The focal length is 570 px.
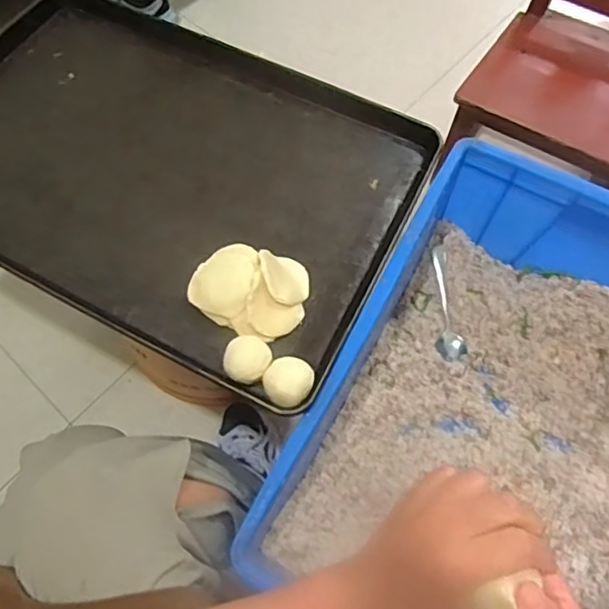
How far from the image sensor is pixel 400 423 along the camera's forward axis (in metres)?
0.745

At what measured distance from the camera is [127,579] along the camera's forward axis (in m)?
0.401

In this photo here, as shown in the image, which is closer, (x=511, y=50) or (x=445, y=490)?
(x=445, y=490)

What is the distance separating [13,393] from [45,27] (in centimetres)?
61.3

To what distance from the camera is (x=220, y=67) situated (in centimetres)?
69.8

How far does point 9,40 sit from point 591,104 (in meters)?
0.929

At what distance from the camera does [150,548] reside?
1.362ft

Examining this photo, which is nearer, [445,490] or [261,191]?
[445,490]

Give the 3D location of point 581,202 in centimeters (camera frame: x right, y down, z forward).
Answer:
(29.5, -11.2, 62.4)

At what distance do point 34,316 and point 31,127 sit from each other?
42.8 cm

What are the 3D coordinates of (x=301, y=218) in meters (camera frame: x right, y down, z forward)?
(-0.005, -0.103, 0.655)

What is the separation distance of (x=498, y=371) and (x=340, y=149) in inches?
13.54

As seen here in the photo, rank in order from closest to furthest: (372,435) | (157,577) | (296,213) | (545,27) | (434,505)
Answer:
(434,505)
(157,577)
(296,213)
(372,435)
(545,27)

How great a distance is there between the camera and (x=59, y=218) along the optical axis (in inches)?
25.86

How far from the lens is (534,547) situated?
33.2 cm

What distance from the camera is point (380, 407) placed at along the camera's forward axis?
740mm

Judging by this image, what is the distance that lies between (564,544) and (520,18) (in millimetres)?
818

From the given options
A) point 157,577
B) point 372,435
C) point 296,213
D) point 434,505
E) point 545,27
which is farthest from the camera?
point 545,27

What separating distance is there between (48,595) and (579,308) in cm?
65.4

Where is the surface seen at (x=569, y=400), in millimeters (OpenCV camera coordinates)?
(330, 115, 758)

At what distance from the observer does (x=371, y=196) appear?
0.669 metres

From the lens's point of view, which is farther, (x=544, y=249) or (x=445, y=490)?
(x=544, y=249)

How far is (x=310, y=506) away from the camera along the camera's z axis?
667 millimetres
